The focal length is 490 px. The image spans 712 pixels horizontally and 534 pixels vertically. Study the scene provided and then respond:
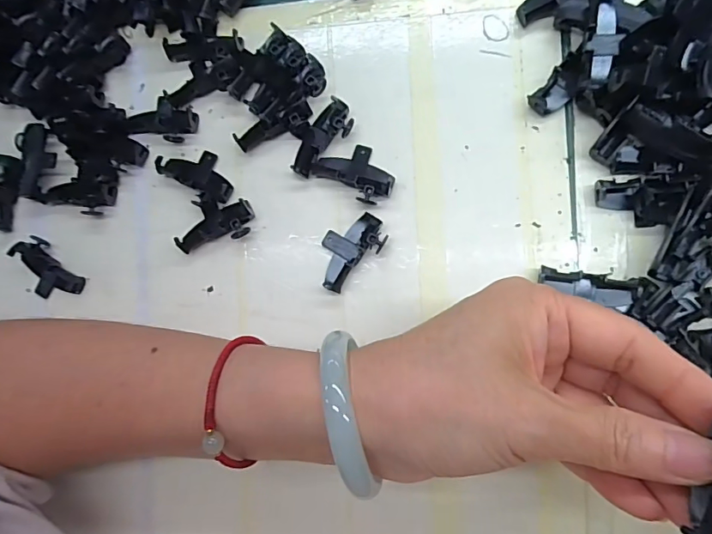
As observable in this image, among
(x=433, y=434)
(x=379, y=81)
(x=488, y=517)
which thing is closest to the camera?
(x=433, y=434)

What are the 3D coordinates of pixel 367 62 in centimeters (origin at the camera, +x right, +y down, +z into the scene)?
(0.6, -10.6, 25.2)

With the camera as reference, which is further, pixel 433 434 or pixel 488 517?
pixel 488 517

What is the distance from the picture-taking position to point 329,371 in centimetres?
16.7

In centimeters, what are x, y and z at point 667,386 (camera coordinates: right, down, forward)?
(10.0, 3.8, 15.7)

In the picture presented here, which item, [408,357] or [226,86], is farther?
[226,86]

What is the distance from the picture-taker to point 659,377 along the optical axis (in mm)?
158

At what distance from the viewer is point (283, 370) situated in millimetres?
170

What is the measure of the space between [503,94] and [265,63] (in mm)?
121

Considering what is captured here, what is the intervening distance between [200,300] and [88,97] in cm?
12.4

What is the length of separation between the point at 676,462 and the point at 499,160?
0.477 ft

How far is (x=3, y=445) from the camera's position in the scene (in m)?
0.195

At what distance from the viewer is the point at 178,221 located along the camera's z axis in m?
0.262

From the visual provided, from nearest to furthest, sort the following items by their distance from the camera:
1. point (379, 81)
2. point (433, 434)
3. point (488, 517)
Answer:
1. point (433, 434)
2. point (488, 517)
3. point (379, 81)

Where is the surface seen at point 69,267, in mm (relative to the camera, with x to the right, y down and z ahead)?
(-157, 0, 267)

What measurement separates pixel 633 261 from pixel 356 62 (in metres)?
0.166

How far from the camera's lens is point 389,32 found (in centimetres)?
25.2

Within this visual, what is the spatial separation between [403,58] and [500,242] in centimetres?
10.6

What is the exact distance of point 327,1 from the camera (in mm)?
259

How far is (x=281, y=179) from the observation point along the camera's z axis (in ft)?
0.835

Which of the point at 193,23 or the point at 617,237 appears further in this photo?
the point at 193,23

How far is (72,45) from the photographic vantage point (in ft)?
0.867

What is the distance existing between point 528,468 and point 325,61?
22.1 centimetres
